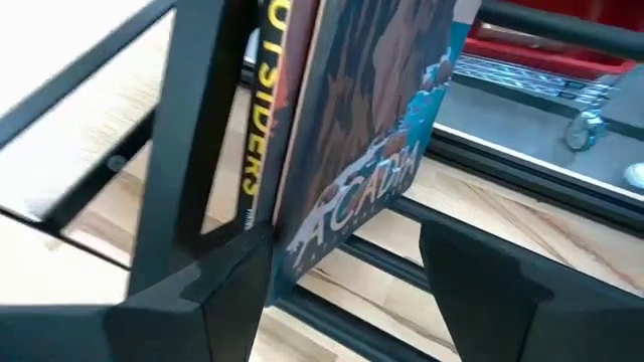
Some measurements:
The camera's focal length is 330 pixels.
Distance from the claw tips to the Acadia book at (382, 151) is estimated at 3 inches.
